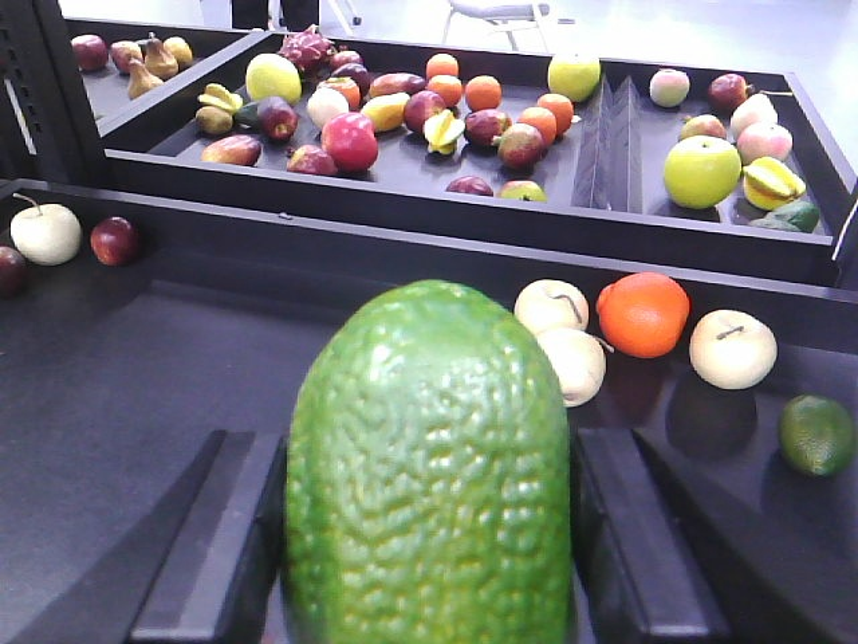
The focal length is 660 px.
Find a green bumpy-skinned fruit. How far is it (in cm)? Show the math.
Position in the image: (426, 463)
Opposite edges: (287, 462), (567, 462)
Span in pixels = 567 - 287 = 280 px
Real span ~ 4.7 cm
Depth = focal length * real span / span in pixels = 660 * 4.7 / 280 = 11.1 cm
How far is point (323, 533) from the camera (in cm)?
10.2
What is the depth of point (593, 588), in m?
0.10
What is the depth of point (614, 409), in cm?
70.3
